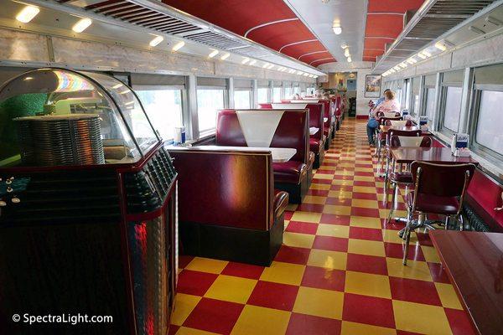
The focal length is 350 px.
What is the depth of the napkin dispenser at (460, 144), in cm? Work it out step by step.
Edges: (460, 133), (460, 156)
Actual span: about 27.5 cm
Apparent span = 156 - 133 = 23 px
Depth = focal length * actual span / apparent span = 350 * 27.5 / 23 = 418.5 cm
